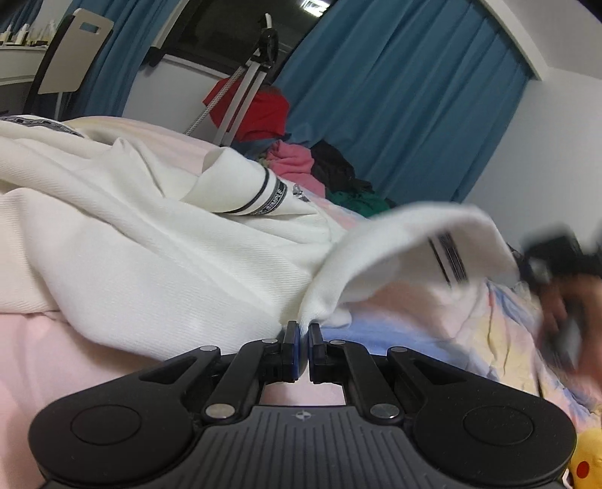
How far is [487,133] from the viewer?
68.45 inches

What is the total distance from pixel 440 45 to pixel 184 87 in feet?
5.521

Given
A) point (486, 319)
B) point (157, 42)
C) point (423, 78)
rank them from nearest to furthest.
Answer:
point (486, 319) → point (157, 42) → point (423, 78)

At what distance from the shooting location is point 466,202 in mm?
2012

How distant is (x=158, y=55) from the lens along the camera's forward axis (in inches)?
44.88

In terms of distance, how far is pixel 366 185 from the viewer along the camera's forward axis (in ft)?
4.862

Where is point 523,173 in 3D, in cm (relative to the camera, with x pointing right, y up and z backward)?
(161.2, 64.6, -151.1)

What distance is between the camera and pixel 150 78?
47.92 inches

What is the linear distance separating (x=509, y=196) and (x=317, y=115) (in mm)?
1480

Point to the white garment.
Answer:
(158, 263)

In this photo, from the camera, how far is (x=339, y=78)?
4.631ft

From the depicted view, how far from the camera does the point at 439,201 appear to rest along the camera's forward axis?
2014 mm

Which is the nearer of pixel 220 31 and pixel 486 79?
pixel 220 31

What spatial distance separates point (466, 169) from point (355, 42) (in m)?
1.303

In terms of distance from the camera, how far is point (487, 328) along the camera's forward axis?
0.556 meters

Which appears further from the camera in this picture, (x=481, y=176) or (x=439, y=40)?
(x=481, y=176)

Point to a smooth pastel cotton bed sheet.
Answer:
(443, 320)

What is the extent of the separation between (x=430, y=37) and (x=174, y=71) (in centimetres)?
164.8

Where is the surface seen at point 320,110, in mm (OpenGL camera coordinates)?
(104, 902, -1511)
